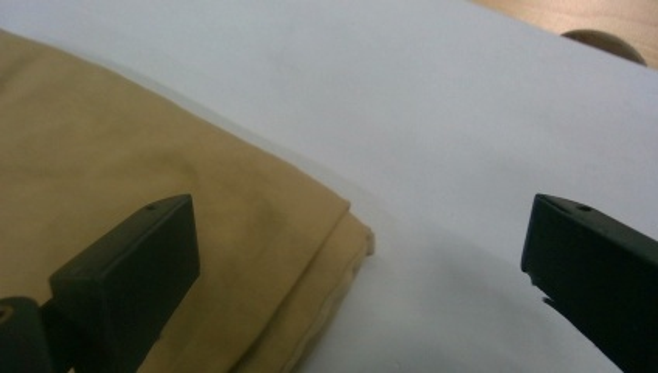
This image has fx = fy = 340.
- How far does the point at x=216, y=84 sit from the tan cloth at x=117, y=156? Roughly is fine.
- Straight line: 0.05 metres.
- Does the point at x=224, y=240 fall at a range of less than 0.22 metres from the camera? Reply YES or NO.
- YES.
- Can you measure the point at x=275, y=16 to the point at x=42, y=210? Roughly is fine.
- Around 0.12 metres.
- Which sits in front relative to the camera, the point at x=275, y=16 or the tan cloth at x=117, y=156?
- It looks like the tan cloth at x=117, y=156 is nearer.
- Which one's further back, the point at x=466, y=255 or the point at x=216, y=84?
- The point at x=216, y=84, by depth.
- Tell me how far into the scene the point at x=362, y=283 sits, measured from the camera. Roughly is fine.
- It's 0.11 metres away.
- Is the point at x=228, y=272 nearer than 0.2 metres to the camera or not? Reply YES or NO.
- YES.
